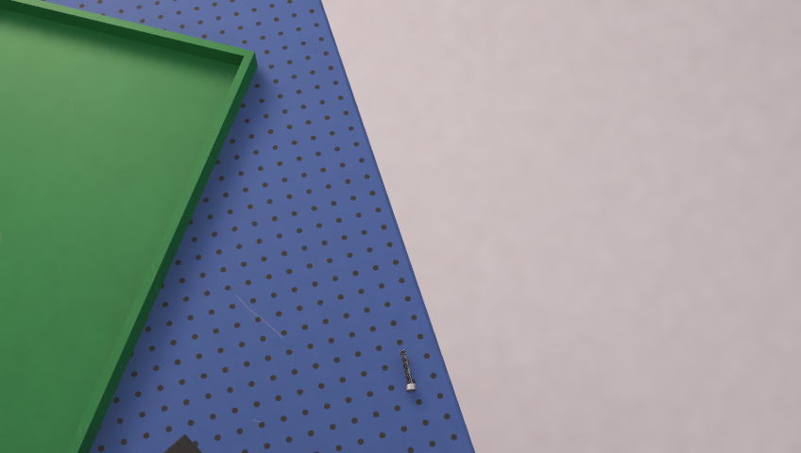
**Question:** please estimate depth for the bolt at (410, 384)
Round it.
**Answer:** 55 cm.

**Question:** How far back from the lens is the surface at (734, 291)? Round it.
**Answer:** 142 cm.

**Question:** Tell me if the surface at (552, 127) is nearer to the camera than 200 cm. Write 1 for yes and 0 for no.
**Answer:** 1

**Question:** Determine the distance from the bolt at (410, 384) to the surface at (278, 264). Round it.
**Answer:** 10 cm.

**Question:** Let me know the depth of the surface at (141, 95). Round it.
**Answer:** 64 cm.

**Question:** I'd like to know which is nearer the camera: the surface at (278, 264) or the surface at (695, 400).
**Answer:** The surface at (278, 264).

